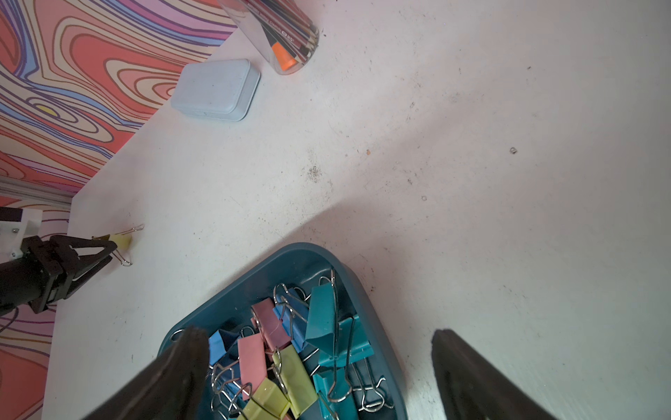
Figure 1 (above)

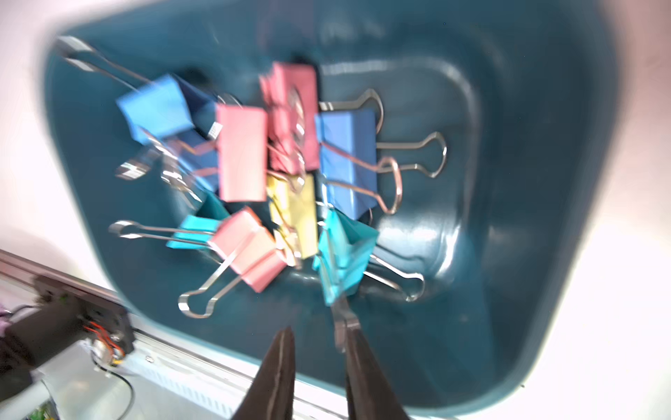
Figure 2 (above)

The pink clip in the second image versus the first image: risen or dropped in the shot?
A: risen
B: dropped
A

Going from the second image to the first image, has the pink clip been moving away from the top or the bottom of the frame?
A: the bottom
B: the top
B

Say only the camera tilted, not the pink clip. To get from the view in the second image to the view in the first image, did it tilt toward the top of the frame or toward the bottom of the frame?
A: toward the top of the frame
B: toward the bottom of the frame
A

